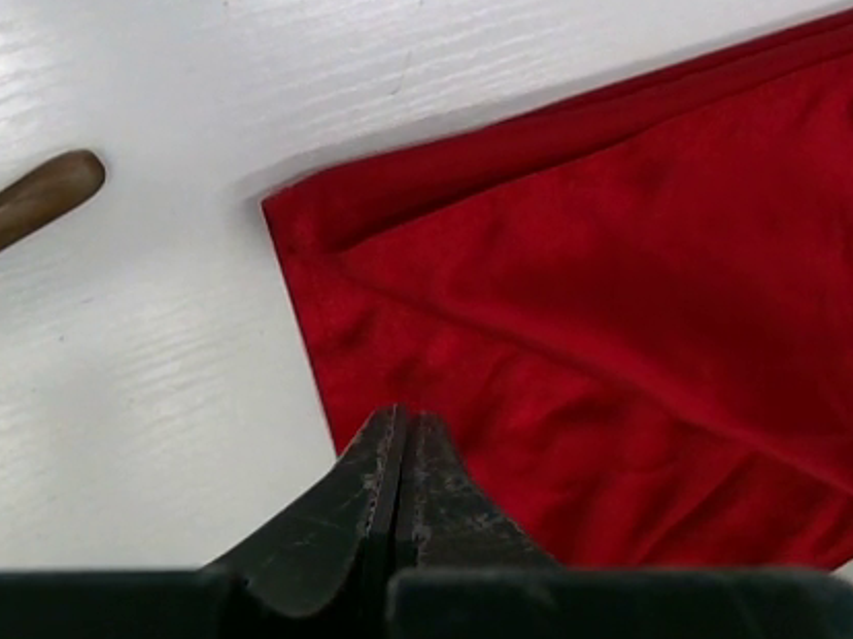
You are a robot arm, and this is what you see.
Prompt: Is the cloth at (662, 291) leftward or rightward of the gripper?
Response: right

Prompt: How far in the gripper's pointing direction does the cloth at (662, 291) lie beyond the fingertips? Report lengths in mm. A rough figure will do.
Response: roughly 98 mm

